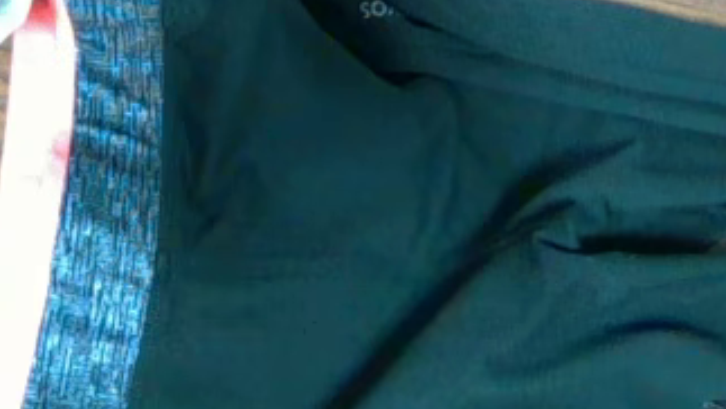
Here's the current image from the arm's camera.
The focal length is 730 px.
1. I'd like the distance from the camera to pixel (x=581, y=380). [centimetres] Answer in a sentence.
Its depth is about 31.4 centimeters.
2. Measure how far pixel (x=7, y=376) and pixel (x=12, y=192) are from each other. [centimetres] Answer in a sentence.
It comes to 7.1 centimeters.
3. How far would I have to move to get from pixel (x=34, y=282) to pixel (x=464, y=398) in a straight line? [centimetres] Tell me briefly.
17.6 centimeters
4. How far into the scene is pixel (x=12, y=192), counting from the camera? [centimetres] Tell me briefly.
Approximately 28.3 centimeters.
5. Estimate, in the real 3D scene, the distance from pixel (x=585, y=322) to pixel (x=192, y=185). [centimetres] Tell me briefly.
Best guess: 17.7 centimeters.
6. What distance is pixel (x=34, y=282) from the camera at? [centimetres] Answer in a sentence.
The depth is 27.4 centimeters.
